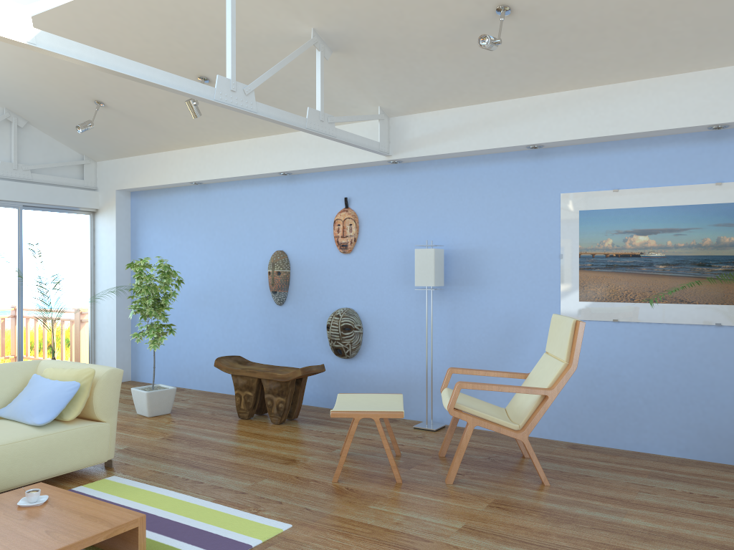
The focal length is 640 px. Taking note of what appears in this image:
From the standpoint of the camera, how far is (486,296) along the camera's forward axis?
5.06m

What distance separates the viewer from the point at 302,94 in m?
5.22

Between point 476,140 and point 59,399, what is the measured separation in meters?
3.40

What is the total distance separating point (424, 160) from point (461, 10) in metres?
1.54

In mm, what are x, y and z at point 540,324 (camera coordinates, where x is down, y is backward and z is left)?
(379, -4830, -1315)

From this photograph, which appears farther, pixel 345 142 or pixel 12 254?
pixel 12 254

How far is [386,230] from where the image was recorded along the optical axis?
18.2ft

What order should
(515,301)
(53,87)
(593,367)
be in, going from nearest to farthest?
1. (593,367)
2. (515,301)
3. (53,87)

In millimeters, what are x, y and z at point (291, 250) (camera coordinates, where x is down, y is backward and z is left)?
(-238, -6120, 728)

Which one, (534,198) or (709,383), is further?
(534,198)

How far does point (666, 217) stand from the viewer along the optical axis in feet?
14.3

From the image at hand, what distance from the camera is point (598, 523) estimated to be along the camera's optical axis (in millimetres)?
3187

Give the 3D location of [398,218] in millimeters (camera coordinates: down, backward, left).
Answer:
(-485, -5484, -275)

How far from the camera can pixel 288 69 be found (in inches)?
194

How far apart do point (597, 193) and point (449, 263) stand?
1.27 m

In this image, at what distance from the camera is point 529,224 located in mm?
4868

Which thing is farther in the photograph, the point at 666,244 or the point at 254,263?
the point at 254,263

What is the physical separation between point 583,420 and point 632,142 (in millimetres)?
2022

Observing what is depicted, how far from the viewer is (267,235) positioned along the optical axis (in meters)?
6.28

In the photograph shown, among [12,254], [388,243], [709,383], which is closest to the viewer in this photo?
[709,383]

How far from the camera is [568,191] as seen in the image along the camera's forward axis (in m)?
4.71

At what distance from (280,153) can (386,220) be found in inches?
48.8

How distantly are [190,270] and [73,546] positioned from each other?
460 centimetres
